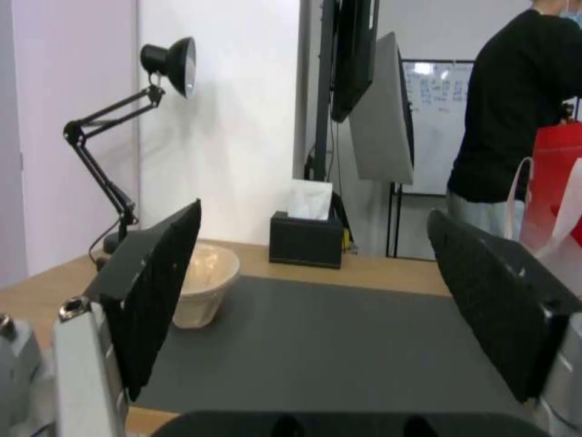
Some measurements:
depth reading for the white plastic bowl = 59.2 centimetres.
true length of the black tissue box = 19.6 centimetres.
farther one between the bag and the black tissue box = The black tissue box.
